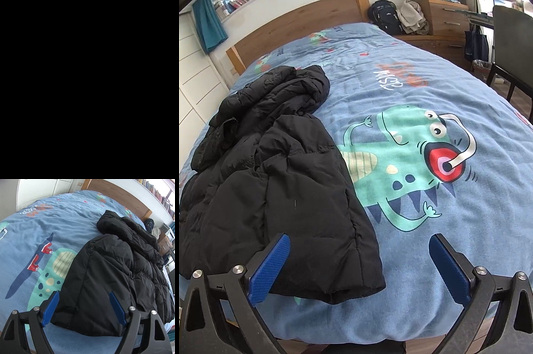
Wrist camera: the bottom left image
the black puffer jacket near (112,273) z-depth (inches):
6.9
the point at (97,301) z-depth (inches):
5.1
the point at (109,222) z-depth (inches):
12.0
the blue cartoon-print bed cover near (31,232) z-depth (inches):
9.0
the point at (67,278) z-depth (inches):
6.6
the point at (141,306) z-depth (inches):
6.1
farther from camera (the point at (59,246) vs the point at (65,271)):
point at (59,246)
viewer distance to the point at (111,283) (inches):
6.3
